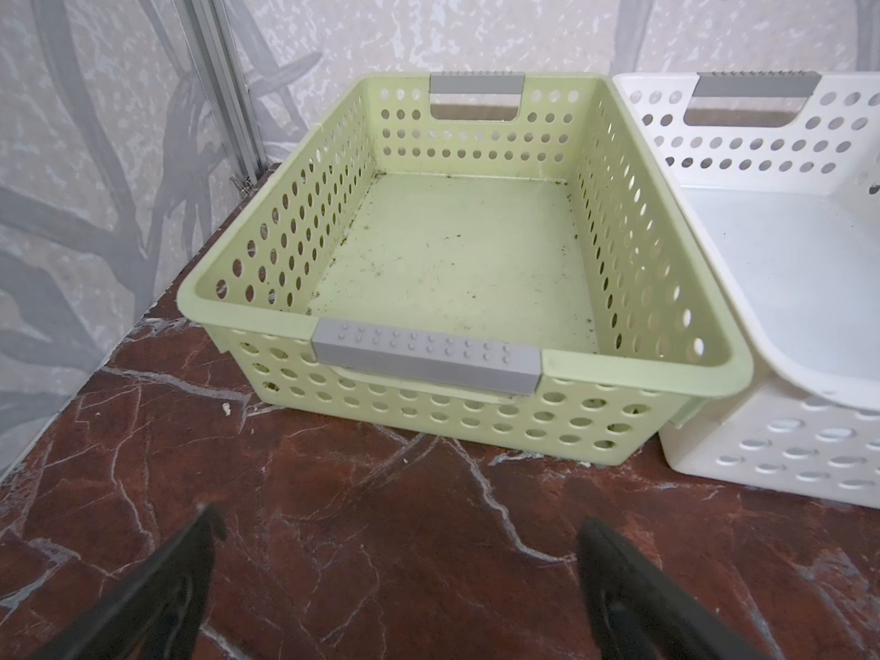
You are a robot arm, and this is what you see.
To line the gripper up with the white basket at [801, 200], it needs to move 34.7cm right.
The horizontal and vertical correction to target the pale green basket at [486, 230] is 8.0cm right and 1.8cm up.
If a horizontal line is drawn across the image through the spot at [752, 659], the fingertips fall above it.
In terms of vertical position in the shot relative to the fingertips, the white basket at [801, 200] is further up.
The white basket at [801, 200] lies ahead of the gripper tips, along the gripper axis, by 25.7cm.
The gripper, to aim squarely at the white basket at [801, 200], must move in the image up.
